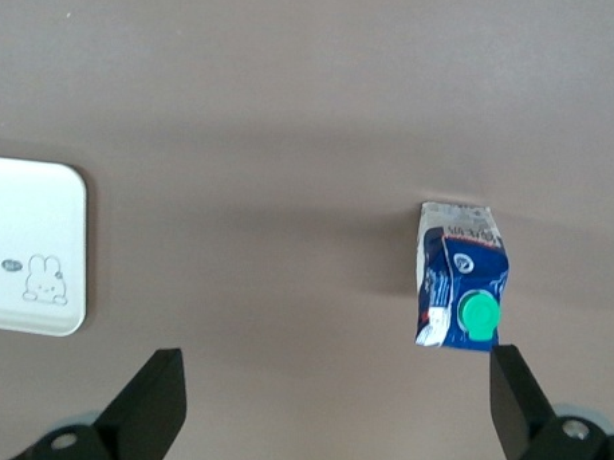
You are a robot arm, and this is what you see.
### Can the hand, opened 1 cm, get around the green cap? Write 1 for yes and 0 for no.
0

